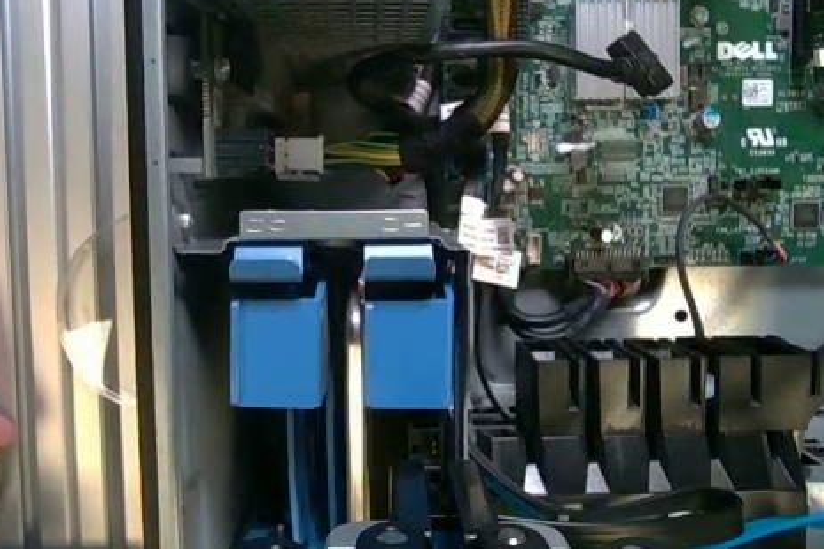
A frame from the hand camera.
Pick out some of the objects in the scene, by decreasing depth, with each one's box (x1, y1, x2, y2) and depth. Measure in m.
- clear plastic disc: [58, 218, 136, 406]; 0.329 m
- black cable connector: [606, 30, 673, 97]; 0.239 m
- black plastic bracket: [629, 340, 711, 489]; 0.233 m
- black plastic bracket: [516, 342, 588, 496]; 0.233 m
- black plastic bracket: [574, 342, 650, 494]; 0.233 m

